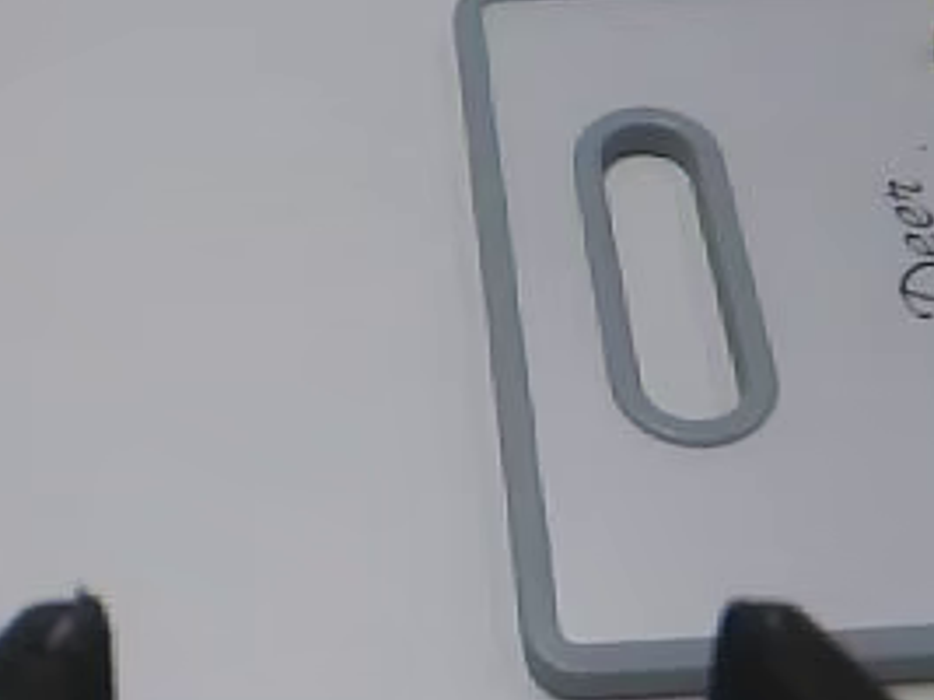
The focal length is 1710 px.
**Question:** To set a cup down as far from the grey handle as possible, which side of the image should it go on, left or right?
**Answer:** left

**Question:** Which side of the image centre has room free of the grey handle, right or left?
**Answer:** left

